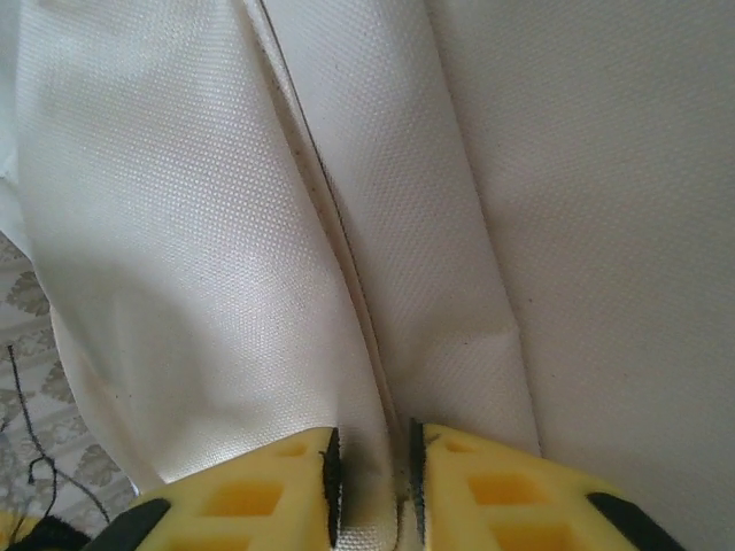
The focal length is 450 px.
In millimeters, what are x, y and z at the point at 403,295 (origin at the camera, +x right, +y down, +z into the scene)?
(6, 4, 82)

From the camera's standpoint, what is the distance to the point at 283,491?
67mm

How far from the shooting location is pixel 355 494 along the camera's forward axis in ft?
0.29

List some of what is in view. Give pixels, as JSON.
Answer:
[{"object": "bag", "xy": [551, 172]}]

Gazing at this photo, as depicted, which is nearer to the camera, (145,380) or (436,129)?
(436,129)

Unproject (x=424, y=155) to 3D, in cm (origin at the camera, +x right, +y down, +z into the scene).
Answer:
(0.9, -1.9, 7.3)

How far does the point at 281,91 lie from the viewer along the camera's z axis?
0.266 ft

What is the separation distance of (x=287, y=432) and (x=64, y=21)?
0.361 feet

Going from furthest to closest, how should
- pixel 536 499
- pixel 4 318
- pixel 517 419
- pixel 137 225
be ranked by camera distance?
1. pixel 4 318
2. pixel 137 225
3. pixel 517 419
4. pixel 536 499

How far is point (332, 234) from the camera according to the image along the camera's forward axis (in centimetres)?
8.5

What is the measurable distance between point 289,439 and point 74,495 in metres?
0.78

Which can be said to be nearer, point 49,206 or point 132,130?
point 132,130

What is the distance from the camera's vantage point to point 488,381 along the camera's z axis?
0.08 metres

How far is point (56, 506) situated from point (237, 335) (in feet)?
2.53

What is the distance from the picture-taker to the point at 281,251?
0.09 meters

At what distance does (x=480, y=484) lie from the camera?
0.230 feet

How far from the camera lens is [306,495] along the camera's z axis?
0.06 metres

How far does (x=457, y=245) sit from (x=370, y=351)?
2.8 cm
